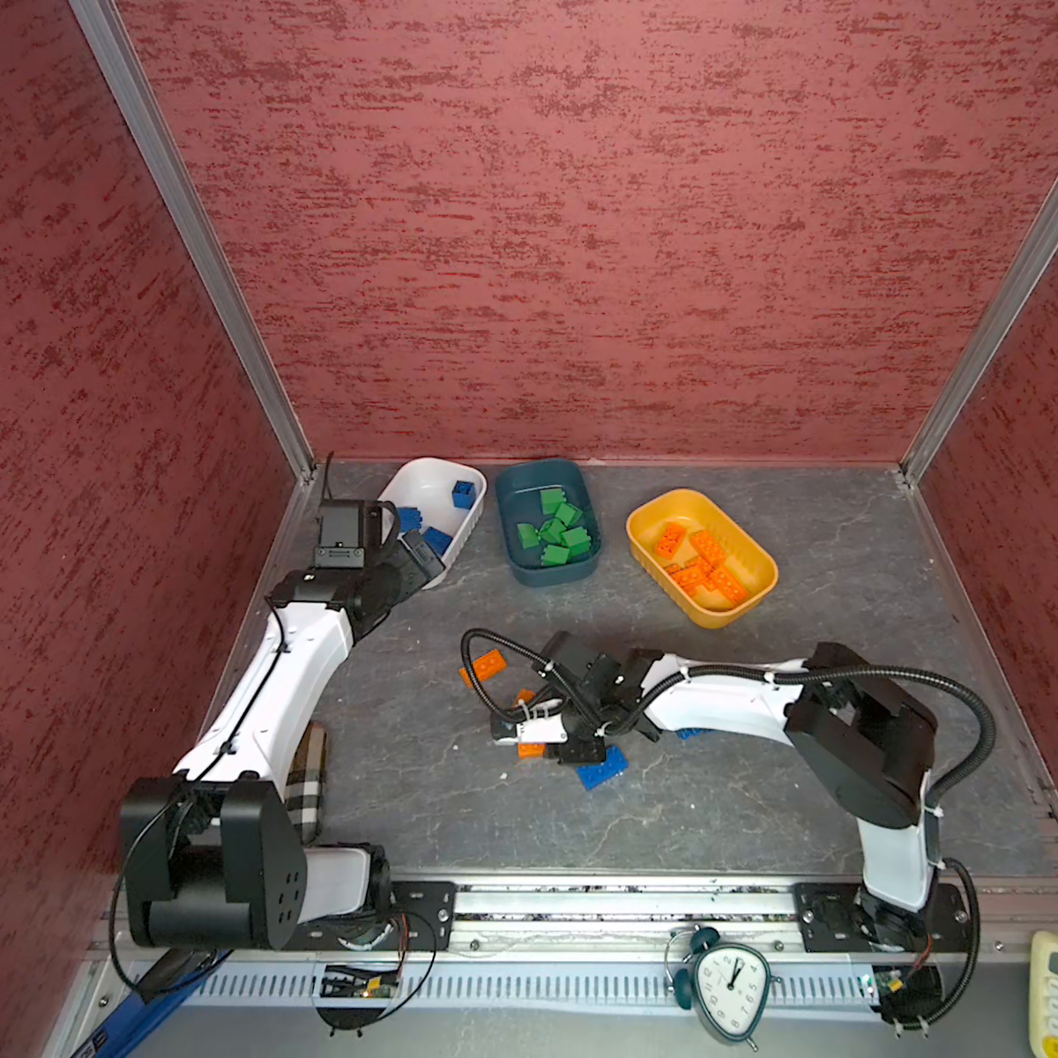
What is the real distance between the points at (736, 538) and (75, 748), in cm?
92.3
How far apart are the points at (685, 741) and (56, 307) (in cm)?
91.5
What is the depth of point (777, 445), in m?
1.24
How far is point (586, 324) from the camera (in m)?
1.02
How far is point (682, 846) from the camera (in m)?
0.81
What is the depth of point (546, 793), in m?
0.86
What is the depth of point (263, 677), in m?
0.50
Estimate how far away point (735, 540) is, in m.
1.07
